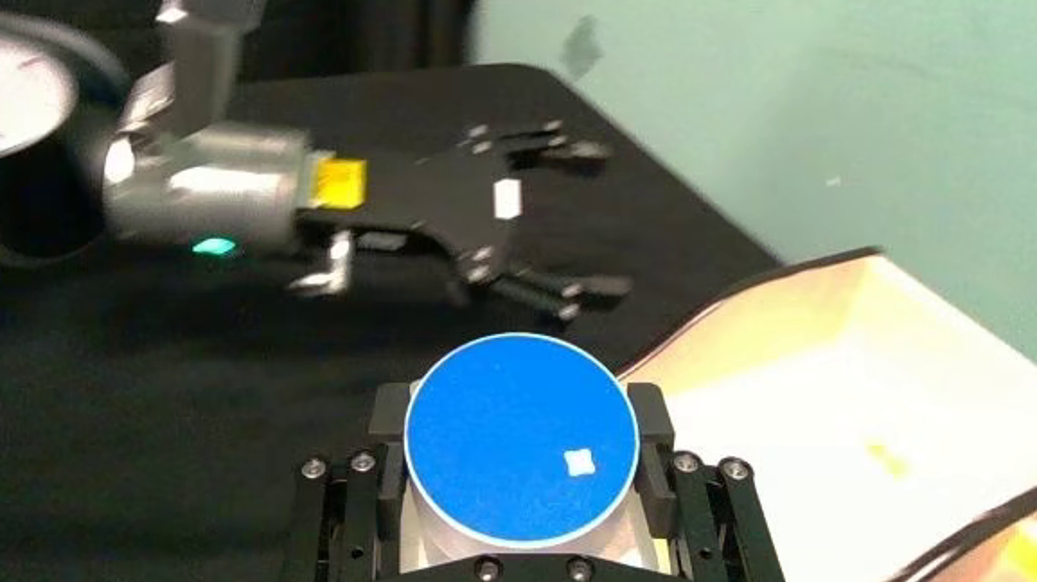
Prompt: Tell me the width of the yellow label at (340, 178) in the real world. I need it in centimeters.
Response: ~2.1 centimeters

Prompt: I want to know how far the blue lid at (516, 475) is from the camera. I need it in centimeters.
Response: ~13.2 centimeters

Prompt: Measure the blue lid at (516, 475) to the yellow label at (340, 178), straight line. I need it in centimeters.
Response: ~20.5 centimeters

